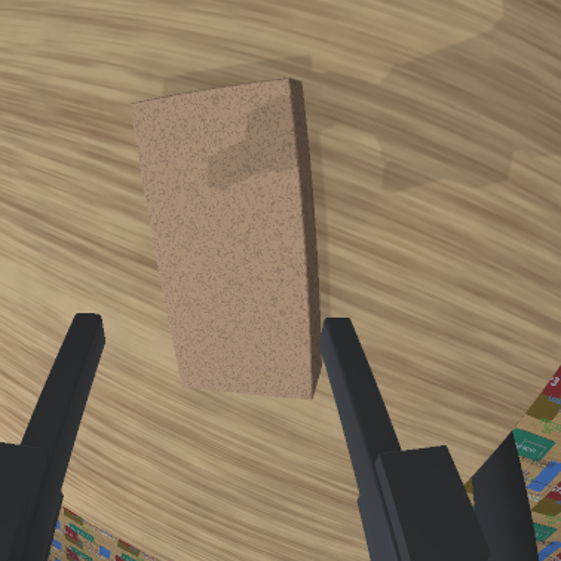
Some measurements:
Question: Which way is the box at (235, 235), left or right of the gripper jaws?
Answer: right

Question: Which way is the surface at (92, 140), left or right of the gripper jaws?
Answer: left

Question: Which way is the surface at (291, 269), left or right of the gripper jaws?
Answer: right

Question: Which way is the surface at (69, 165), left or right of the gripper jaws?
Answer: left

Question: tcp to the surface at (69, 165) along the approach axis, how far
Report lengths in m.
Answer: about 0.196 meters

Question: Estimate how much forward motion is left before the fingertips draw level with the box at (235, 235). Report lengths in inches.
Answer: about 3.8 inches

